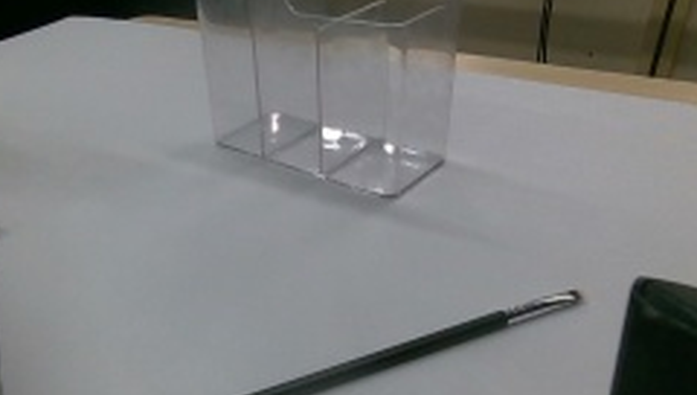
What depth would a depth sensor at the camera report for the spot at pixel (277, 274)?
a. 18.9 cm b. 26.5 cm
b. 26.5 cm
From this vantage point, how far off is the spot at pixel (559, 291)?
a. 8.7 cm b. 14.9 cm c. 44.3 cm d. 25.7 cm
d. 25.7 cm
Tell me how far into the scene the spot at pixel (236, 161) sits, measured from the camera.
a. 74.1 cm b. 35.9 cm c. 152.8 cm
b. 35.9 cm
